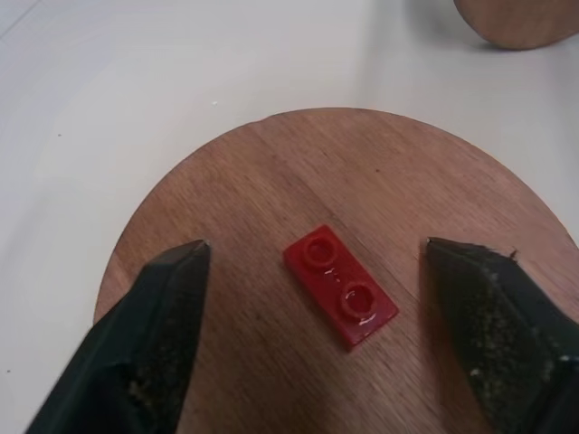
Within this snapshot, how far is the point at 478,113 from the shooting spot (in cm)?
14.3

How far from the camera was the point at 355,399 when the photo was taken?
87 mm

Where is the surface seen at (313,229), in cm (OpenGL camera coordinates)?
(0.8, -0.3, -11.1)

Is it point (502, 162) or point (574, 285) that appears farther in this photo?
point (502, 162)

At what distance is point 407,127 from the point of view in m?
0.128

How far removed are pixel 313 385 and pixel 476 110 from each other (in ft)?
0.407

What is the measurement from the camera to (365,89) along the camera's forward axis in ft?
0.503

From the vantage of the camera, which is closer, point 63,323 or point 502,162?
point 63,323

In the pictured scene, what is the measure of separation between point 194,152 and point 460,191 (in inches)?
3.60

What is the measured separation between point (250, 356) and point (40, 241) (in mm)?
88

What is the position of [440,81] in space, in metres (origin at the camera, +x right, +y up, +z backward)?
(0.066, 0.060, -0.153)

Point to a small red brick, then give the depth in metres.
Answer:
(340, 286), 0.097 metres

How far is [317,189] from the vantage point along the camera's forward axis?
0.118 m

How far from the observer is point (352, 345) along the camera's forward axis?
91 millimetres

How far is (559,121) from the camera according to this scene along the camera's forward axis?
0.140 m

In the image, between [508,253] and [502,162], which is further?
[502,162]

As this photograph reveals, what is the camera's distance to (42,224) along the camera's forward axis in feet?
0.420

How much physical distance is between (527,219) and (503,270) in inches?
1.78
